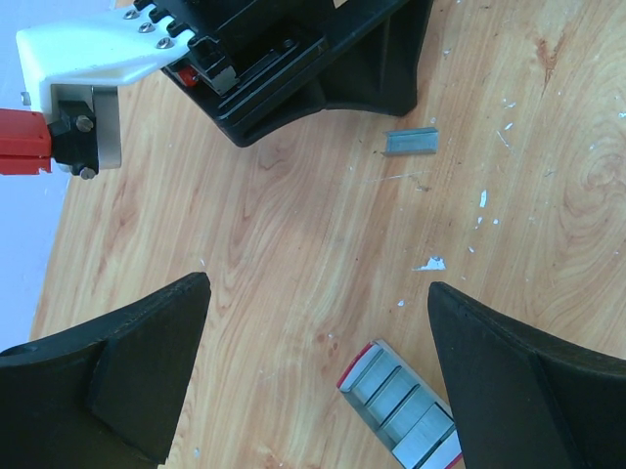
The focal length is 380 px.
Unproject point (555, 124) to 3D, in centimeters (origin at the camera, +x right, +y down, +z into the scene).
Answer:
(11.2, -5.4, 17.9)

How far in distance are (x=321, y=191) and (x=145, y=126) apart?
24.5 cm

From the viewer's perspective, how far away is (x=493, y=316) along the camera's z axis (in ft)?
0.338

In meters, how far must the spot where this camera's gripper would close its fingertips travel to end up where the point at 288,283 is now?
0.113

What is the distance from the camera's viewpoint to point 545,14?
0.187 meters

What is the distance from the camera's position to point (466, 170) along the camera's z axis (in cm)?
20.1

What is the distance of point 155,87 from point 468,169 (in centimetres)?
33.6

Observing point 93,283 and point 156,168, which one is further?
point 93,283

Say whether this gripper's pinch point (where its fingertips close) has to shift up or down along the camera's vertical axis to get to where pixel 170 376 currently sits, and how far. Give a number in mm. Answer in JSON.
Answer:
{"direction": "down", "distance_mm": 23}

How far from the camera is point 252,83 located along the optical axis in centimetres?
13.2

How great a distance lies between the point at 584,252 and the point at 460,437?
106mm

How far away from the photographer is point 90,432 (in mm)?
75

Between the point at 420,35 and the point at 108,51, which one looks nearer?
the point at 108,51

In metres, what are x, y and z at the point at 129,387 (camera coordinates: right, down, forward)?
(-0.045, 0.035, 0.089)

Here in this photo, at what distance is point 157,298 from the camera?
0.113m

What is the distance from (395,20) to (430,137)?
0.224 feet

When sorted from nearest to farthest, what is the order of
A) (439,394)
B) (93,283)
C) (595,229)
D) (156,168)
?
1. (595,229)
2. (439,394)
3. (156,168)
4. (93,283)

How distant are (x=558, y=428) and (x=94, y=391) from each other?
88mm

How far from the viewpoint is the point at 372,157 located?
9.22 inches

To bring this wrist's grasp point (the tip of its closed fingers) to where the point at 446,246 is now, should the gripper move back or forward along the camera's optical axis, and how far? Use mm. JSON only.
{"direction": "forward", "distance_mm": 53}

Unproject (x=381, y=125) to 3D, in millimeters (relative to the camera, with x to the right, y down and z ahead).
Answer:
(38, -69, 233)

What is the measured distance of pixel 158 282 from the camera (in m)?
0.347

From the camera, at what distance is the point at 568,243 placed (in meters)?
0.170

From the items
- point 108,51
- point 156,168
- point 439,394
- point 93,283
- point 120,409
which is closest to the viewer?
point 120,409

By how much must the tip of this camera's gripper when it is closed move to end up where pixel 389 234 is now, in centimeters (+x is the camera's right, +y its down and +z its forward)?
(4.2, -2.1, 7.2)

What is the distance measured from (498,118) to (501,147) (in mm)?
15

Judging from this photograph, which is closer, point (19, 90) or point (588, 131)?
point (588, 131)
